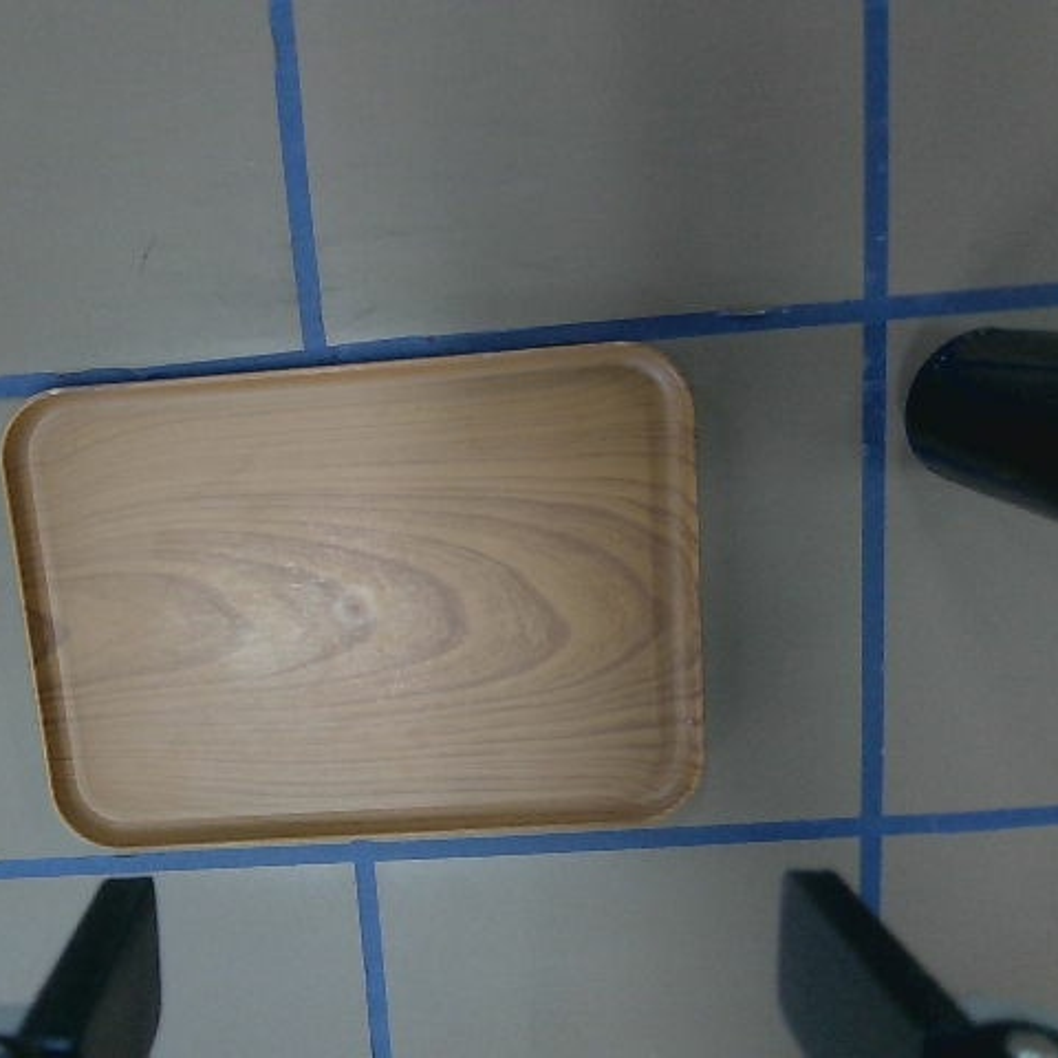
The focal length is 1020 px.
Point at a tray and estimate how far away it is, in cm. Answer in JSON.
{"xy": [364, 600], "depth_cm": 47.1}
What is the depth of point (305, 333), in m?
0.451
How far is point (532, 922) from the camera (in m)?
0.501
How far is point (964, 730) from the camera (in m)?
0.470
